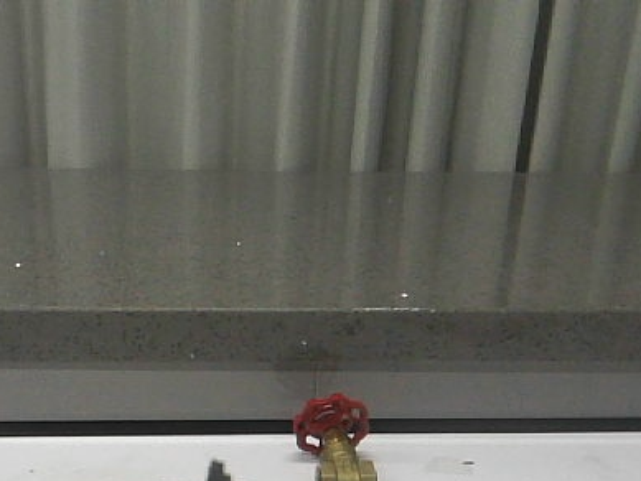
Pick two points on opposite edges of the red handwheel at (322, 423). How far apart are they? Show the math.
Actual size: about 4.9 cm
Opposite edges: (294, 431), (366, 413)
Size in pixels = sqrt((366 - 294)^2 + (431 - 413)^2) = 74 px
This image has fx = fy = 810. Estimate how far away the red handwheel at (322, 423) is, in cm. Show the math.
Depth = focal length * actual size / size in pixels = 810 * 4.9 / 74 = 53.6 cm
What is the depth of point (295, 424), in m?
0.532
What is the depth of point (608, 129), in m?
1.040
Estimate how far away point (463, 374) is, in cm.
57.6
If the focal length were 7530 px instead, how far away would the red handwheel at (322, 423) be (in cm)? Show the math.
Depth = focal length * actual size / size in pixels = 7530 * 4.9 / 74 = 498.6 cm
